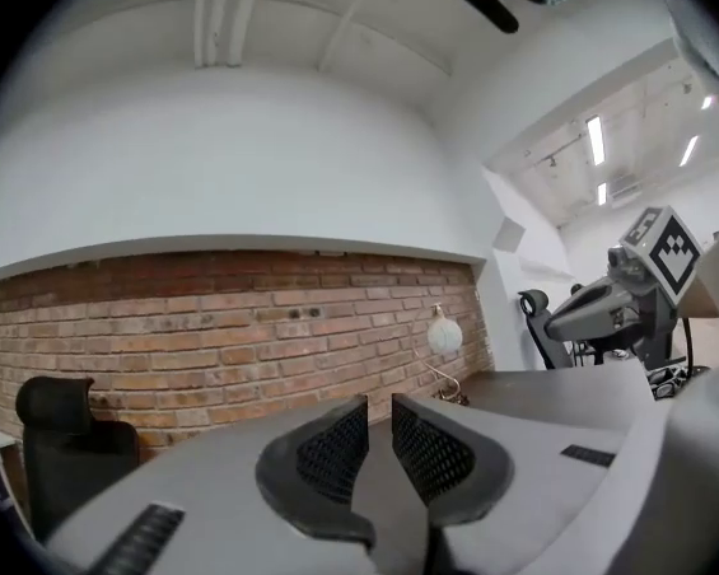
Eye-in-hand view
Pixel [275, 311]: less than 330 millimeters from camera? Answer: No
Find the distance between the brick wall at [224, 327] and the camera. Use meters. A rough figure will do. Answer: I'd estimate 0.56 meters.
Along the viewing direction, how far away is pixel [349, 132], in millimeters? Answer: 920 millimeters.
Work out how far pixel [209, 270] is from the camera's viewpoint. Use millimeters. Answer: About 591 millimeters from the camera.
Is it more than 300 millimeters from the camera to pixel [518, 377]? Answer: Yes
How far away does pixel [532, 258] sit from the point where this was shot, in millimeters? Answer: Depth: 1591 millimeters.
